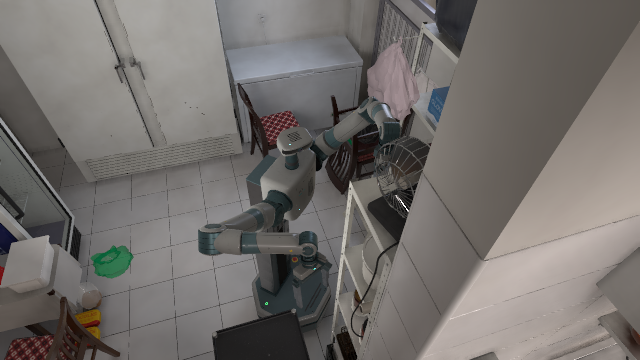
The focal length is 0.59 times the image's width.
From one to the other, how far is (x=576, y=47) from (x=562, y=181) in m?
0.20

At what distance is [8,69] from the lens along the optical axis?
3407mm

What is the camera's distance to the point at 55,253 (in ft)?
7.88

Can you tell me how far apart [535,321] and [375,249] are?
587mm

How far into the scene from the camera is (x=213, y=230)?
1.32m

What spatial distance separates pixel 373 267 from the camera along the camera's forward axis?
4.832 feet

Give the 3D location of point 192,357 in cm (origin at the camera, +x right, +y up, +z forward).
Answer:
(-90.2, -125.5, 270.6)

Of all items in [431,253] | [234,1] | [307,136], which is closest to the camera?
[431,253]

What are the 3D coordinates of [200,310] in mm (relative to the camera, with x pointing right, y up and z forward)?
(-918, -1002, 2938)

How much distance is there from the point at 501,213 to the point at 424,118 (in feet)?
6.16

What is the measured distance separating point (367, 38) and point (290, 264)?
254.1 centimetres

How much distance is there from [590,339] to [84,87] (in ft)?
12.12

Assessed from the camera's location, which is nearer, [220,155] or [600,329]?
[600,329]

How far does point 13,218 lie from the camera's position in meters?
2.32

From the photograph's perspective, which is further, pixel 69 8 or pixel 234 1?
pixel 234 1

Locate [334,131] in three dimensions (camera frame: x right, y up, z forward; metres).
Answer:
(0.071, 0.239, 1.883)

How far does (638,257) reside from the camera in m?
0.91

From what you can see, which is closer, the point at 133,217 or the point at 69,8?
the point at 69,8

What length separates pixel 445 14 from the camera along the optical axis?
197.7 centimetres

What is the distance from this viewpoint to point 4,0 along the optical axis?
97.05 inches

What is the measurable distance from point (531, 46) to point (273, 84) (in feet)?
11.31

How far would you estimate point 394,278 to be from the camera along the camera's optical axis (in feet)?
3.60

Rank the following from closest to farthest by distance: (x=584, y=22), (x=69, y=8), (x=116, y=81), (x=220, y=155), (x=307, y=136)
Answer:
(x=584, y=22)
(x=307, y=136)
(x=69, y=8)
(x=116, y=81)
(x=220, y=155)
